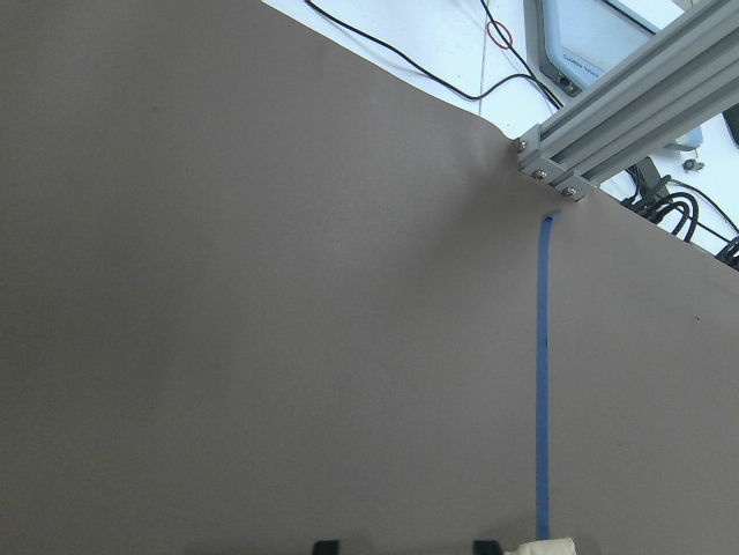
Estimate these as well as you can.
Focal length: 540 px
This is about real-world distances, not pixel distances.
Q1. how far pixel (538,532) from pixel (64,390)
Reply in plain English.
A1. 26.3 cm or so.

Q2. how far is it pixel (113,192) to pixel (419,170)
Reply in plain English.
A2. Close to 19.5 cm.

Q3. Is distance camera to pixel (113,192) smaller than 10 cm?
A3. No.

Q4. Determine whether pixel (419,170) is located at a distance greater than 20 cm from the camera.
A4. Yes.

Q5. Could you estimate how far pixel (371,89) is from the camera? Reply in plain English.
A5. It's about 37.4 cm away.

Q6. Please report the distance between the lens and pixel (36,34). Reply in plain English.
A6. 27.1 cm.

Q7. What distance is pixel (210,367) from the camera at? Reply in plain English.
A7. It's about 25.5 cm away.

